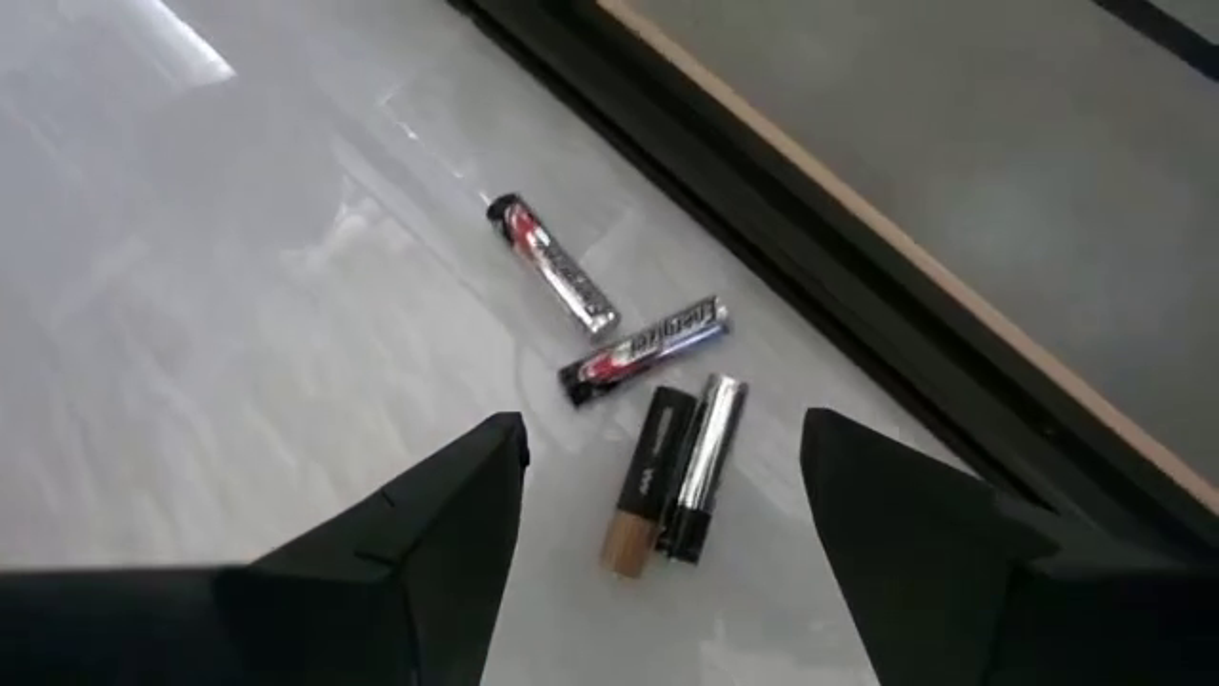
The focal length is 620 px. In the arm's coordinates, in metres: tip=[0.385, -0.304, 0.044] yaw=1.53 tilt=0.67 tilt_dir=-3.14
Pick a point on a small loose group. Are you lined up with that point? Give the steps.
Small loose group: at (654, 458)
Spot straight below the gripper: (657, 468)
Gap right in the image ≈ 0.000 m
Gap up in the image ≈ 0.002 m
Image right, in the arm's axes = (cos(yaw), sin(yaw)) = (cos(1.53), sin(1.53)) = (0.041, 0.999)
Image up, in the arm's axes = (-sin(yaw), cos(yaw)) = (-0.999, 0.041)
Move = gap right × image right + gap up × image up = 0.000 × (0.041, 0.999) + 0.002 × (-0.999, 0.041) = (-0.002, 0.000) m
New position = tip + move = (0.385, -0.304) + (-0.002, 0.000) = (0.383, -0.304) m
Length of the move = √((-0.002)² + 0.000²) = 0.002 m
Lined up (within 0.02 m)? 0.002 < 0.02, so yes
